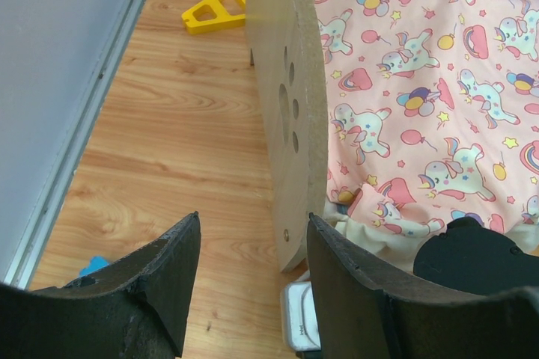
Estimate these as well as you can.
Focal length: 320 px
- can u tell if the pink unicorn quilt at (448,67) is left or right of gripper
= right
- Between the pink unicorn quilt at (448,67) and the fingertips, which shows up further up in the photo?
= the pink unicorn quilt at (448,67)
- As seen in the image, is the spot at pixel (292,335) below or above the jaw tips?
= below
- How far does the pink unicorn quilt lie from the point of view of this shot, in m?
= 0.290
